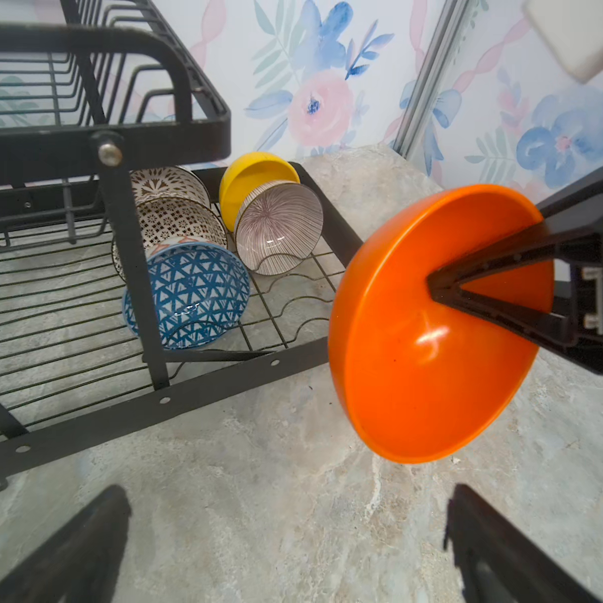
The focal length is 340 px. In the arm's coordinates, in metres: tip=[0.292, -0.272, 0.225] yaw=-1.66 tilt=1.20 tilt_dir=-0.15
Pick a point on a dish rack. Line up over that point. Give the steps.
Dish rack: at (127, 413)
Where the gripper would land: (243, 584)
Offset right in the image ≈ -0.100 m
Offset up in the image ≈ 0.093 m
Image right, in the arm's axes = (cos(yaw), sin(yaw)) = (cos(-1.66), sin(-1.66)) = (-0.089, -0.996)
Image up, in the arm's axes = (-sin(yaw), cos(yaw)) = (0.996, -0.089)
Move = offset right * image right + offset up * image up = -0.100 * (-0.089, -0.996) + 0.093 * (0.996, -0.089) = (0.102, 0.091) m
Goal = tip + move = (0.292, -0.272) + (0.102, 0.091) = (0.394, -0.181) m
Distance to move = sqrt(0.102^2 + 0.091^2) = 0.137 m
Lined up to begin with (within 0.02 m)? 0.137 >= 0.02, so no
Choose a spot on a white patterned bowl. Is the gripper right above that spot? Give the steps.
White patterned bowl: at (180, 223)
Where the gripper would land: (243, 584)
Offset right in the image ≈ -0.084 m
Offset up in the image ≈ 0.240 m
Image right, in the arm's axes = (cos(yaw), sin(yaw)) = (cos(-1.66), sin(-1.66)) = (-0.089, -0.996)
Image up, in the arm's axes = (-sin(yaw), cos(yaw)) = (0.996, -0.089)
Move = offset right * image right + offset up * image up = -0.084 * (-0.089, -0.996) + 0.240 * (0.996, -0.089) = (0.247, 0.062) m
Goal = tip + move = (0.292, -0.272) + (0.247, 0.062) = (0.539, -0.210) m
Distance to move = sqrt(0.247^2 + 0.062^2) = 0.255 m
Lined up (within 0.02 m)? 0.255 >= 0.02, so no
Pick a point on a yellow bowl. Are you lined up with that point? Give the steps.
Yellow bowl: at (254, 173)
Where the gripper would land: (243, 584)
Offset right in the image ≈ -0.022 m, ignoring height (the point only appears right of the landing spot because of the viewpoint)
Offset up in the image ≈ 0.371 m
Image right, in the arm's axes = (cos(yaw), sin(yaw)) = (cos(-1.66), sin(-1.66)) = (-0.089, -0.996)
Image up, in the arm's axes = (-sin(yaw), cos(yaw)) = (0.996, -0.089)
Move = offset right * image right + offset up * image up = -0.022 * (-0.089, -0.996) + 0.371 * (0.996, -0.089) = (0.371, -0.011) m
Goal = tip + move = (0.292, -0.272) + (0.371, -0.011) = (0.663, -0.283) m
Distance to move = sqrt(0.371^2 + (-0.011)^2) = 0.371 m
Lined up (within 0.02 m)? 0.371 >= 0.02, so no
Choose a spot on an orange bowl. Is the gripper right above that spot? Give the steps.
Orange bowl: at (415, 366)
Where the gripper would land: (243, 584)
Offset right in the image ≈ 0.077 m
Offset up in the image ≈ 0.073 m
Image right, in the arm's axes = (cos(yaw), sin(yaw)) = (cos(-1.66), sin(-1.66)) = (-0.089, -0.996)
Image up, in the arm's axes = (-sin(yaw), cos(yaw)) = (0.996, -0.089)
Move = offset right * image right + offset up * image up = 0.077 * (-0.089, -0.996) + 0.073 * (0.996, -0.089) = (0.066, -0.083) m
Goal = tip + move = (0.292, -0.272) + (0.066, -0.083) = (0.358, -0.355) m
Distance to move = sqrt(0.066^2 + (-0.083)^2) = 0.106 m
Lined up (within 0.02 m)? 0.106 >= 0.02, so no
